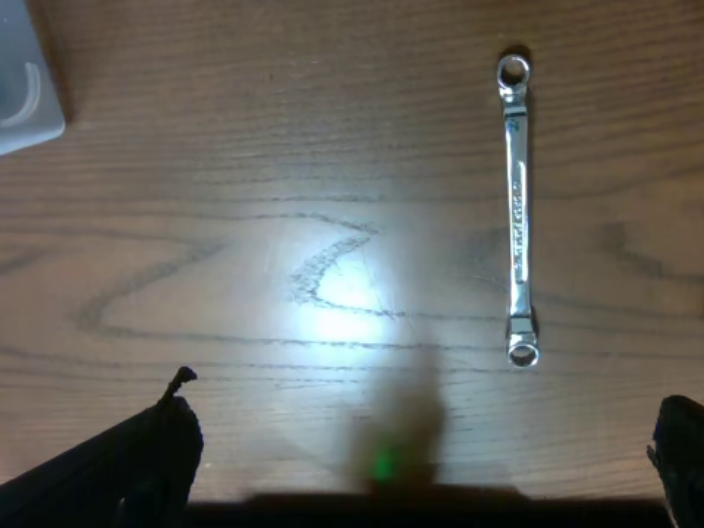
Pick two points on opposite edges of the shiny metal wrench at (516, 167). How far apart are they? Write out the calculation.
Actual size: about 16.5 cm
Edge pixels: (513, 54), (523, 367)
Apparent size = sqrt((523 - 513)^2 + (367 - 54)^2) = 313 px
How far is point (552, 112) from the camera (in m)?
0.23
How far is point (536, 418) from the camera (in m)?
0.30
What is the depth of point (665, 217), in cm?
24.5
